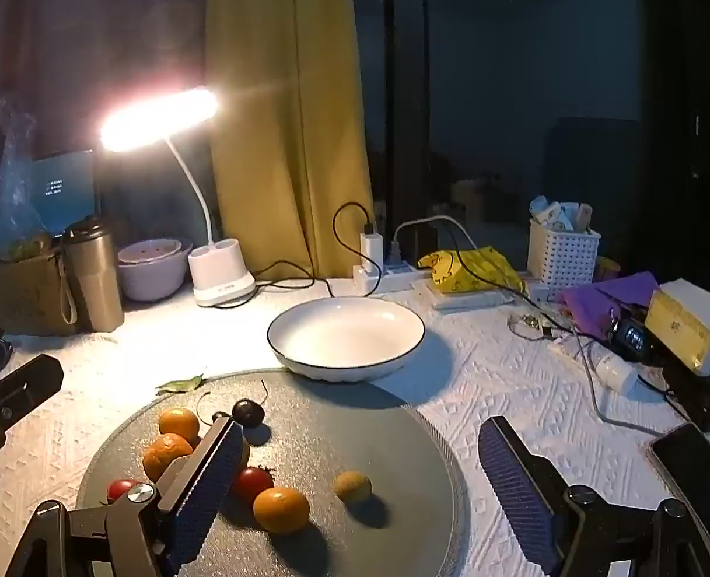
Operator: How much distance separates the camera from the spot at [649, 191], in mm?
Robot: 704 mm
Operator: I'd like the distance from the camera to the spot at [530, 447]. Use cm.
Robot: 25.9 cm
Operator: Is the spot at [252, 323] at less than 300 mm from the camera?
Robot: no
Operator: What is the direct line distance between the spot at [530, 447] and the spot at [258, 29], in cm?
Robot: 60.8 cm
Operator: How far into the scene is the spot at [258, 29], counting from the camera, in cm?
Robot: 41.0 cm
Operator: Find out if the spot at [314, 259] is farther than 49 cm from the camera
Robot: yes
